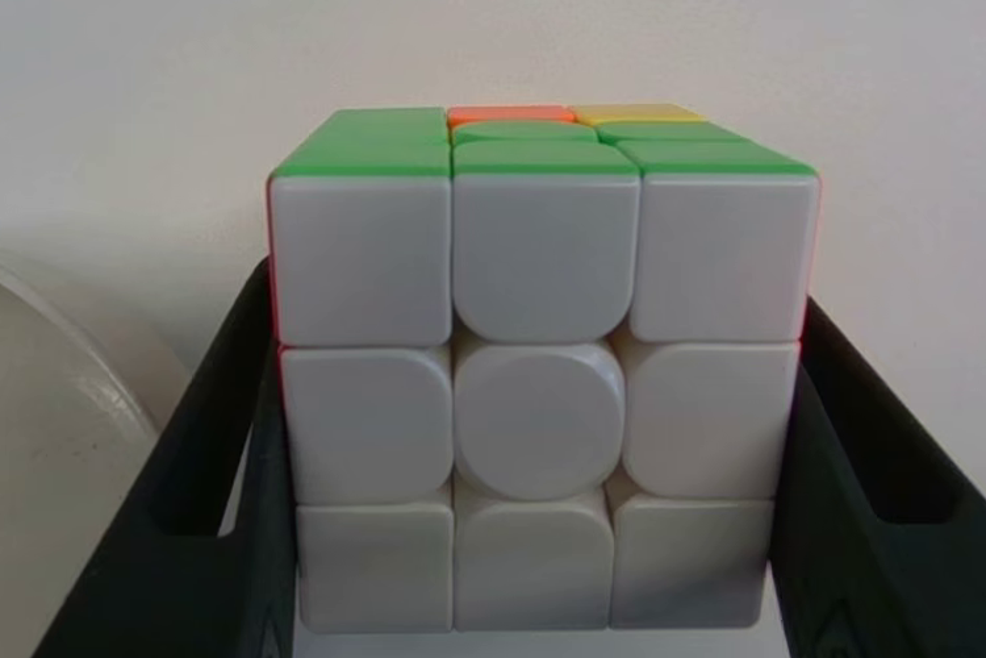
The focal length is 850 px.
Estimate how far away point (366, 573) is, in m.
0.108
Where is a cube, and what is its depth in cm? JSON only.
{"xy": [533, 398], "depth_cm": 9.9}
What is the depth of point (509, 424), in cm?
10.0
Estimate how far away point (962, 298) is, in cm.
18.4
